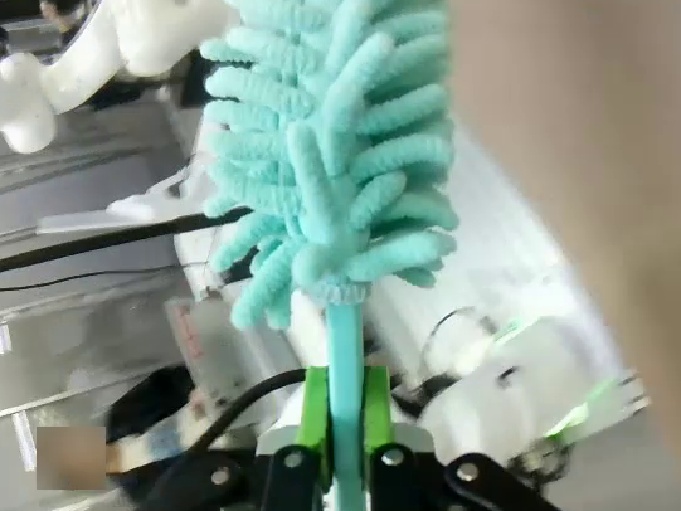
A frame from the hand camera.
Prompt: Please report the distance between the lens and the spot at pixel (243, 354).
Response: 109 centimeters

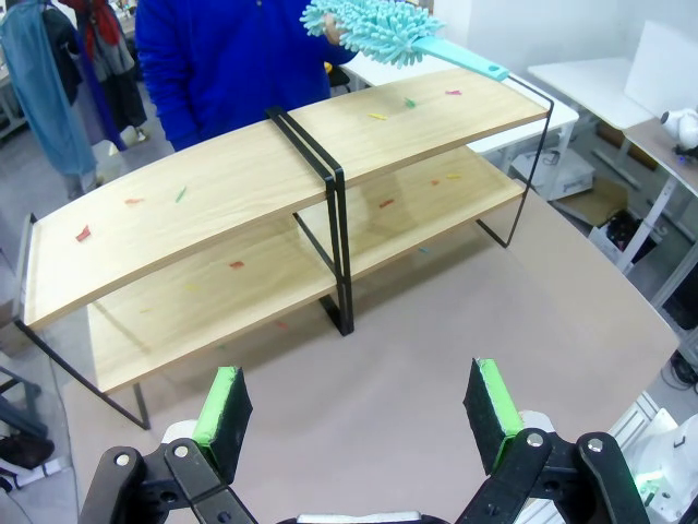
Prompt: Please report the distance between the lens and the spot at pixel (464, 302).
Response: 75 centimeters

